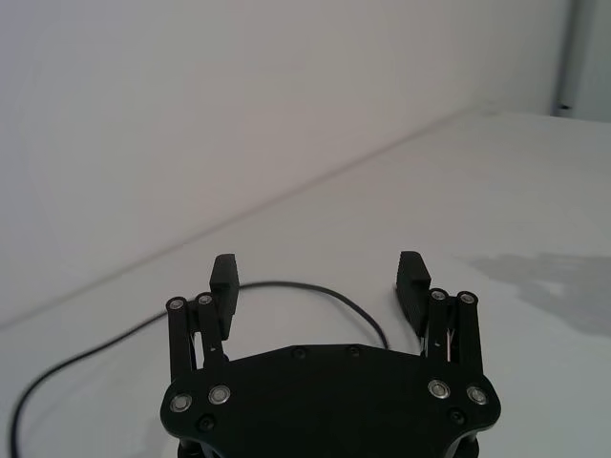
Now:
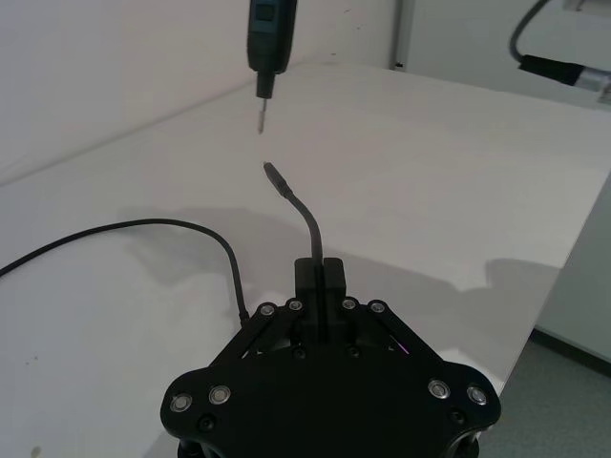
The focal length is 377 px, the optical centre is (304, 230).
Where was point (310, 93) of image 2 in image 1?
[463, 143]
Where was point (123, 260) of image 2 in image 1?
[302, 315]
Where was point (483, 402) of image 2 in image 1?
on the gripper
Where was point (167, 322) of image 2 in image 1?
hidden
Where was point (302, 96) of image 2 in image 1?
[454, 147]
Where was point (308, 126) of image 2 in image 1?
[467, 179]
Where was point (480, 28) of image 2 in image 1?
out of view
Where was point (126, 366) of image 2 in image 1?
hidden
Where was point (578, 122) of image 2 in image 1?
out of view
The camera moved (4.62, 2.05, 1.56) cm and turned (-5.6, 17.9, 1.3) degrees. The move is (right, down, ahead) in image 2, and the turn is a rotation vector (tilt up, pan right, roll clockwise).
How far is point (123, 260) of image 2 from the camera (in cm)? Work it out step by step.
In image 1: (302, 315)
Lens distortion: small
Corrected for the turn = (302, 315) rotated by (5.6, -17.9, -1.3) degrees = (183, 281)
Disparity in x = 183 - 123 = 60 px
Pixels from centre = 183 - 304 = -121 px
Depth = (focal length × move right - pixels from centre × move ahead) / disparity = (377 × 4.62 - (-121) × 1.56) / 60 = (1741.74 - (-188.76)) / 60 = 1930.5 / 60 = 32.2 cm
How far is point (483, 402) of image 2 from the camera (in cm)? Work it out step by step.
In image 1: it moves with the camera, so can't triangulate
Depth by eye ≈ 9.6 cm
